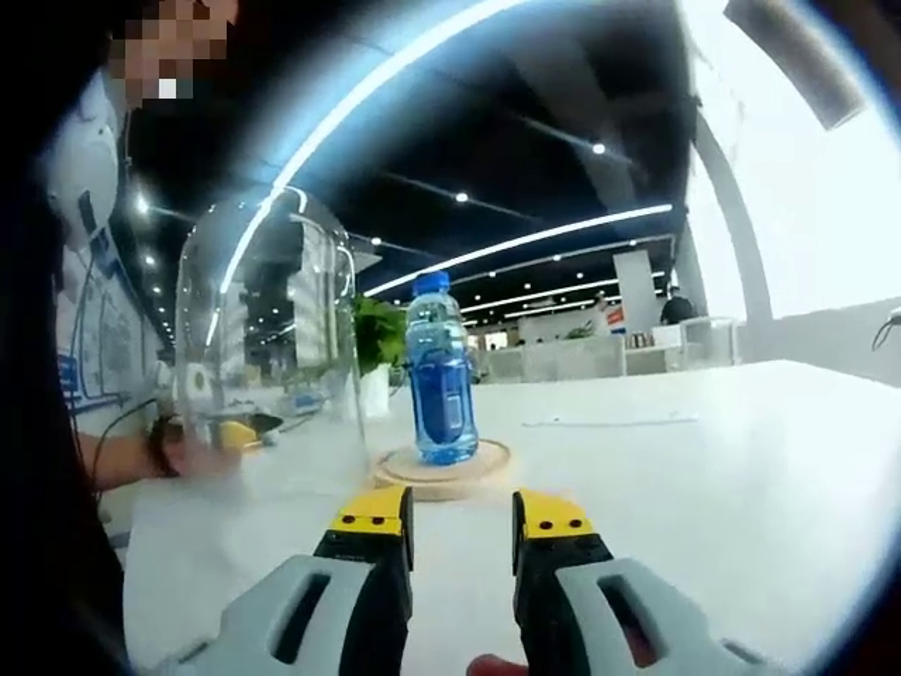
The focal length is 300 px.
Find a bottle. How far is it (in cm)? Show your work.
Pixel: (437, 334)
Opposite edges: (410, 372), (469, 365)
Size in the image = sqrt((469 - 410)^2 + (372 - 365)^2) = 59 px
True size ≈ 6.1 cm
Depth = focal length * true size / size in the image = 300 * 6.1 / 59 = 31.0 cm
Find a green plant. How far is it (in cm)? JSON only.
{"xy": [380, 324], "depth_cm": 64.8}
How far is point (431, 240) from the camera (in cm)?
404.0
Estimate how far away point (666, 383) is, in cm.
66.1
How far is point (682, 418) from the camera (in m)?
0.344
